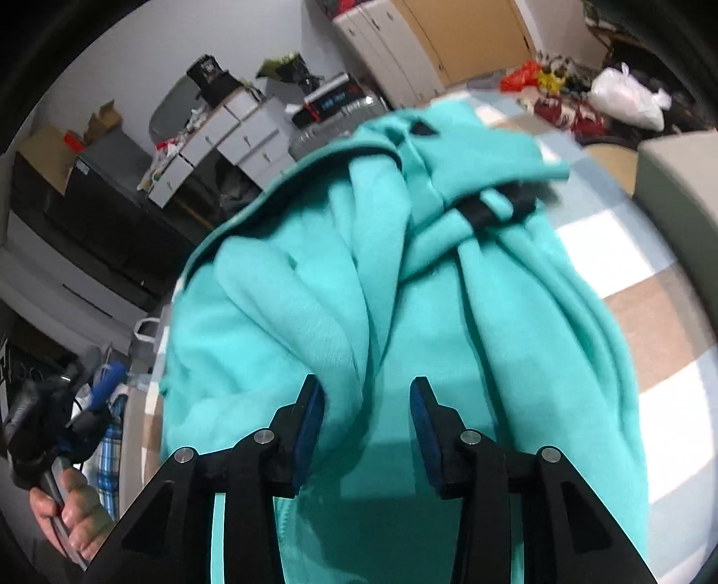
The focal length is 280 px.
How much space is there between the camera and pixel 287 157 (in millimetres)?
1144

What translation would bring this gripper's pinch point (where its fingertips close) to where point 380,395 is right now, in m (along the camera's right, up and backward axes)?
(0.006, -0.007, -0.005)

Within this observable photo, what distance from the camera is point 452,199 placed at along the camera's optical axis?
147 mm

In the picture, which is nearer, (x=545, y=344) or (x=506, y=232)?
(x=545, y=344)

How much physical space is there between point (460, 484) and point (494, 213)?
133 millimetres

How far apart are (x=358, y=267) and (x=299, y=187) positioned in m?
0.105

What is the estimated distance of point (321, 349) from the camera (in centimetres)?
11.7

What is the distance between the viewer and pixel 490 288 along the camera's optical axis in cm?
12.6

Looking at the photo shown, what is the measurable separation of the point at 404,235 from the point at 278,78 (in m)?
1.432

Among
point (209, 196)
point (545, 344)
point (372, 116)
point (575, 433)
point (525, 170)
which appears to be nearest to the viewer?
point (575, 433)

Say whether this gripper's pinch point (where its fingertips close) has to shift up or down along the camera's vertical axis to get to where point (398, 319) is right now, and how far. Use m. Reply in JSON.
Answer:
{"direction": "up", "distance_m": 0.031}

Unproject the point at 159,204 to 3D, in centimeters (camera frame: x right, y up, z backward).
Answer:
(-115.5, 58.8, -114.8)

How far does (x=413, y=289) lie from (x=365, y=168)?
86 mm

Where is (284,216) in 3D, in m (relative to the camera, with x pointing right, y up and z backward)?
(-0.066, 0.074, -0.208)

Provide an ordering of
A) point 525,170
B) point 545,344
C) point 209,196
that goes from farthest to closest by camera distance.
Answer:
point 209,196 → point 525,170 → point 545,344

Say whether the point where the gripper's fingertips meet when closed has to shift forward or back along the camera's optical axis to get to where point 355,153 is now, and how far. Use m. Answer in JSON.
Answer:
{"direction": "forward", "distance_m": 0.049}

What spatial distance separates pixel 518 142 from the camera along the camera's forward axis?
14.4 cm

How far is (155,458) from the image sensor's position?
246 millimetres

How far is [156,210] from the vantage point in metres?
1.211

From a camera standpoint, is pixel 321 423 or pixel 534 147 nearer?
pixel 321 423

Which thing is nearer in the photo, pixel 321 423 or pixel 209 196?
pixel 321 423

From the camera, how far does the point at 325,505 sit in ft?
0.363

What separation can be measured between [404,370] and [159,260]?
2043 mm

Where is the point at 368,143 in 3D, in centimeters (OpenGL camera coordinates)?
(0.1, 11.8, -17.3)

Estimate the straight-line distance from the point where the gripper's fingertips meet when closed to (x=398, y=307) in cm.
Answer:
5.1

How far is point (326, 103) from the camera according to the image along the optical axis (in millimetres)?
791

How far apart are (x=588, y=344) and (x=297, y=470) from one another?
12.9 cm
